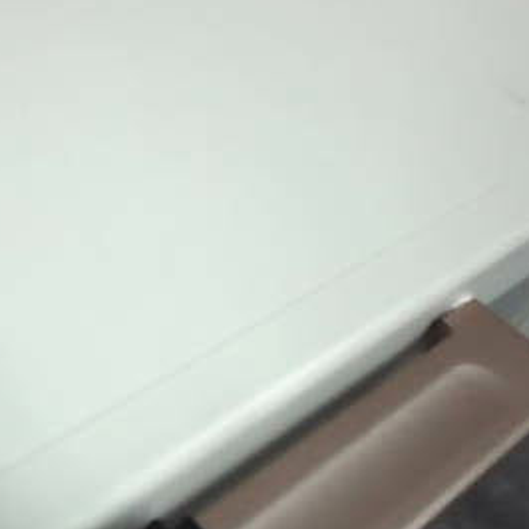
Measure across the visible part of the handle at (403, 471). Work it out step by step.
Physical size ≈ 2.1 cm
Endpoints: (353, 415), (439, 512)
Apparent size = √((439 − 353)² + (512 − 415)²) = 130 px
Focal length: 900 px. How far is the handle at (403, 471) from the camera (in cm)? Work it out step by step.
Depth = focal length × physical size ÷ apparent size = 900 × 2.1 ÷ 130 = 14.5 cm
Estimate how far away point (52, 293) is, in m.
0.141
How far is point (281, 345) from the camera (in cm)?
14.6
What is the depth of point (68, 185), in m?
0.157
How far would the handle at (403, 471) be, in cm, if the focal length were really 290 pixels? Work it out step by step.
Depth = focal length × physical size ÷ apparent size = 290 × 2.1 ÷ 130 = 4.7 cm
